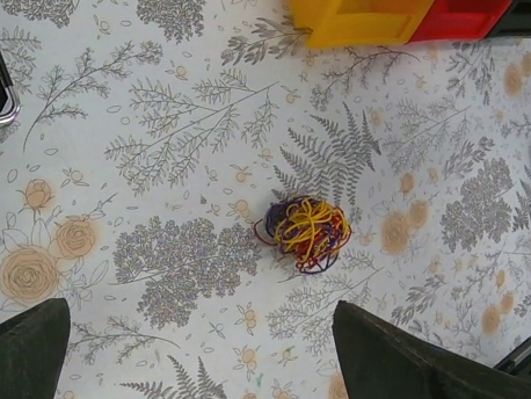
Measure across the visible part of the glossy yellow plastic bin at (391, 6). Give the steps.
True size: about 12.2 cm
Edges: (292, 11), (427, 11)
Size in pixels = 427 - 292 = 135 px
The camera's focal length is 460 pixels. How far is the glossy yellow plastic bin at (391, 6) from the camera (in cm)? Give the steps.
Depth = focal length * true size / size in pixels = 460 * 12.2 / 135 = 41.6 cm
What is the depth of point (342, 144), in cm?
43.7
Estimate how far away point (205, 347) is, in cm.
38.2
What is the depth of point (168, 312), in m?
0.363
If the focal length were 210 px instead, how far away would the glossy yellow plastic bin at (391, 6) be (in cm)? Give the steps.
Depth = focal length * true size / size in pixels = 210 * 12.2 / 135 = 19.0 cm
